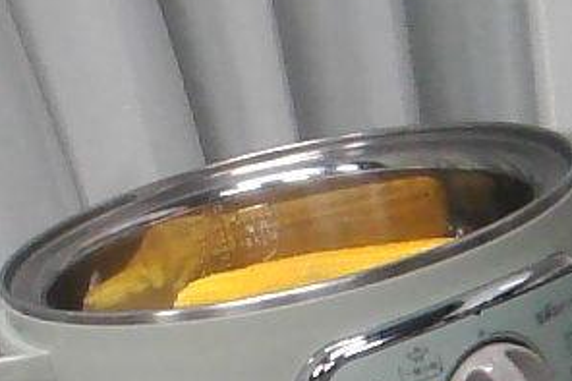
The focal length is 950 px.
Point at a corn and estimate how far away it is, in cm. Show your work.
Position in the image: (219, 236)
Opposite edges: (113, 275), (442, 188)
Apparent size = √((442 − 113)² + (275 − 188)²) = 340 px
Actual size ≈ 16.6 cm
Distance = focal length × actual size ÷ apparent size = 950 × 16.6 ÷ 340 = 46.4 cm
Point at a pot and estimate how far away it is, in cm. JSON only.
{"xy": [343, 333], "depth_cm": 29.8}
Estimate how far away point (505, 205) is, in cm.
41.5
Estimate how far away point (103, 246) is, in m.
0.477
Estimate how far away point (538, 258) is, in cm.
31.4
